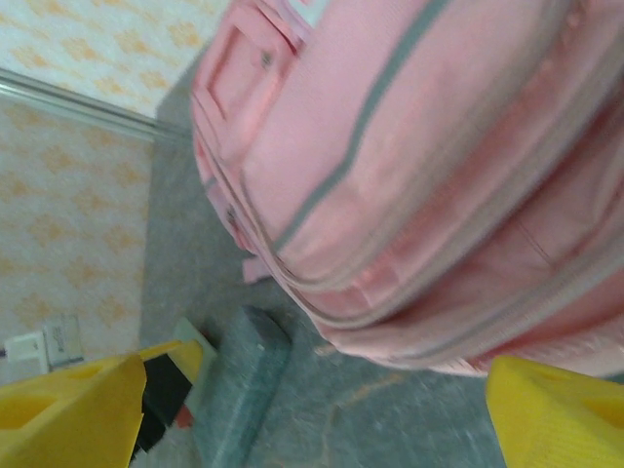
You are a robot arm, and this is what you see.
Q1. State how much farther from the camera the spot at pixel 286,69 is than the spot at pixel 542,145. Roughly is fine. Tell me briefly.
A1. My estimate is 14 cm.

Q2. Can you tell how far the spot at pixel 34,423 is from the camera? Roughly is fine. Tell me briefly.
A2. It's 6 cm away.

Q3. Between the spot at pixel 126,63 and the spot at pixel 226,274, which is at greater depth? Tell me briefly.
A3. The spot at pixel 126,63, by depth.

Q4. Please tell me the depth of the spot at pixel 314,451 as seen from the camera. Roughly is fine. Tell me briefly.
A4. About 31 cm.

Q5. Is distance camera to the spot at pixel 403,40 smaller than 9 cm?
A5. No.

